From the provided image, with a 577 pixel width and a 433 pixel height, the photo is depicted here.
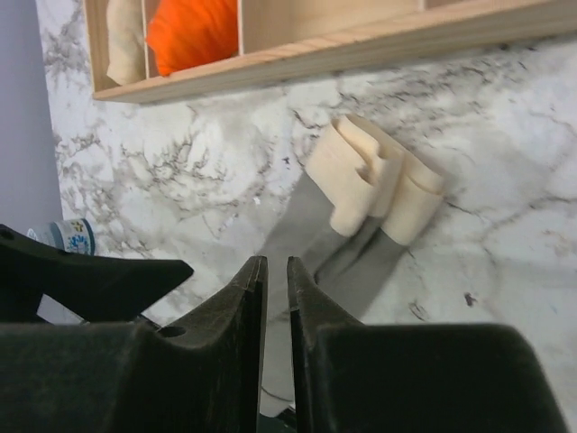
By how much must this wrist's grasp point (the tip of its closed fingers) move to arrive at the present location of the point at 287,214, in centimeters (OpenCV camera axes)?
(0.3, -2.3, 9.0)

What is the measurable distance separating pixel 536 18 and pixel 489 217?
0.09 m

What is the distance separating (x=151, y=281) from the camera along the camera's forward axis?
0.24 m

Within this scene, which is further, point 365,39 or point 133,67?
point 133,67

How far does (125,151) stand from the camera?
0.43m

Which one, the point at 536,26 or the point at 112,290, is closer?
the point at 536,26

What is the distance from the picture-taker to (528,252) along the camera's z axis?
0.570 feet

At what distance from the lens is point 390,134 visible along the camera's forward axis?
0.690 feet

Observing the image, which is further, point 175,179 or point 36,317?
point 175,179

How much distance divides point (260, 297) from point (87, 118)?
0.48 meters

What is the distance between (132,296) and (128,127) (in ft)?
0.82

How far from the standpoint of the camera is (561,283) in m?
0.17

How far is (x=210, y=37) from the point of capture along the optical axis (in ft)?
0.80

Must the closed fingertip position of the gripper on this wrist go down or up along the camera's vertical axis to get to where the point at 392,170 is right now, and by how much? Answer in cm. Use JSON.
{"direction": "up", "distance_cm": 4.4}

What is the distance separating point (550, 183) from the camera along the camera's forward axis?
164 mm

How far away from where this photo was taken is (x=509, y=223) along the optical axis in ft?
0.58

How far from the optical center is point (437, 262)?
204 millimetres

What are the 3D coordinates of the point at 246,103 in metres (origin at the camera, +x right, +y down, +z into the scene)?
(-0.036, -0.093, 0.283)

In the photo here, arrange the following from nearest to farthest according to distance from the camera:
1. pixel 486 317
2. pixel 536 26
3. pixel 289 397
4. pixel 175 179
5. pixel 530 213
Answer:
1. pixel 536 26
2. pixel 530 213
3. pixel 486 317
4. pixel 289 397
5. pixel 175 179

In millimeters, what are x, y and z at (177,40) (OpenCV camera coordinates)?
(-80, -125, 244)

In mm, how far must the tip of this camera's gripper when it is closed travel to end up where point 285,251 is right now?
86

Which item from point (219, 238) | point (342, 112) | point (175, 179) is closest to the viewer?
point (342, 112)

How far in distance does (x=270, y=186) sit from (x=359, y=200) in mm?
113

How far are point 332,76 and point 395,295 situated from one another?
147mm

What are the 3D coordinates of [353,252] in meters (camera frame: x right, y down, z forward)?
(0.038, 0.020, 0.214)

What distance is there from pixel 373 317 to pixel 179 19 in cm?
24.0

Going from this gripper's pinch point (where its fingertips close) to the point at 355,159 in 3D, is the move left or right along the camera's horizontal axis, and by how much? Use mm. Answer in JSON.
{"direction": "right", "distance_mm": 40}
